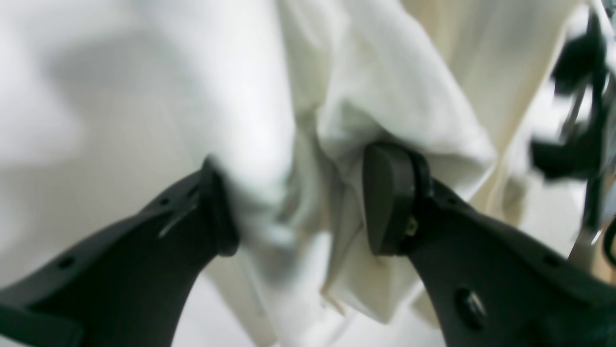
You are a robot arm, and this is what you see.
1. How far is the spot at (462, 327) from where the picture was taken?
7.0 centimeters.
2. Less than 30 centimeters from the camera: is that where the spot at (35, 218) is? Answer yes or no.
Yes.
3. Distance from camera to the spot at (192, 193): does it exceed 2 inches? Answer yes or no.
Yes.
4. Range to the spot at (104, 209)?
12.6 centimeters.
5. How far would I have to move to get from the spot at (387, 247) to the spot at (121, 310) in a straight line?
7.6 centimeters.
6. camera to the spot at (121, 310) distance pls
5.8 centimeters.
